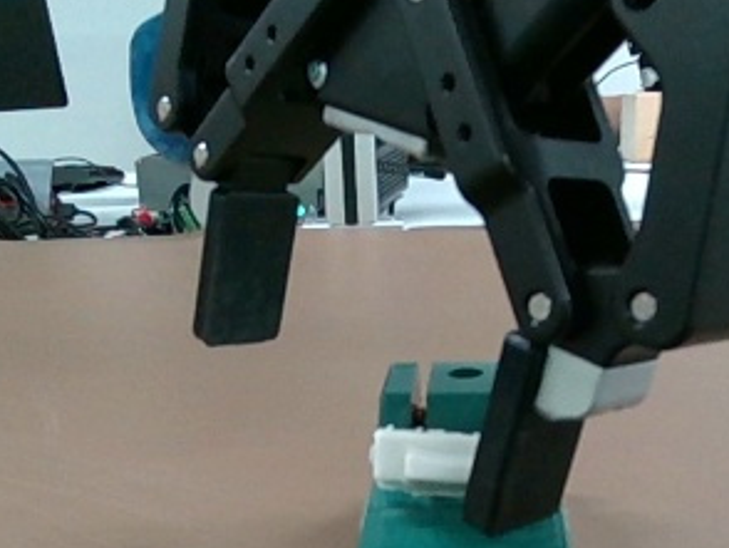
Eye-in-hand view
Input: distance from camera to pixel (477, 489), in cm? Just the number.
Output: 18
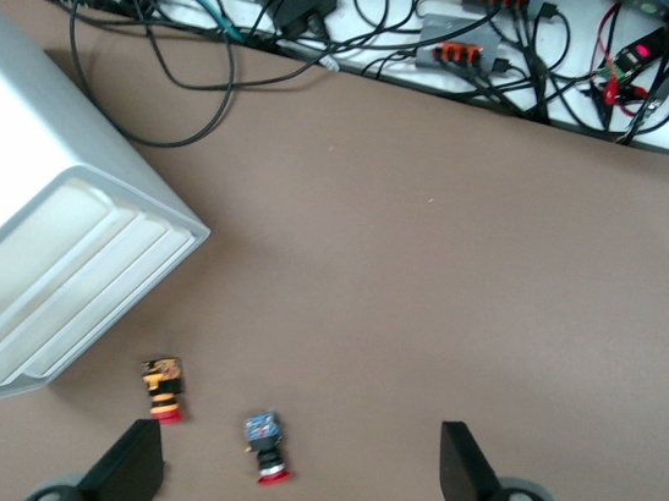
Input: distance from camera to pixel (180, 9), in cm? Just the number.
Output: 63
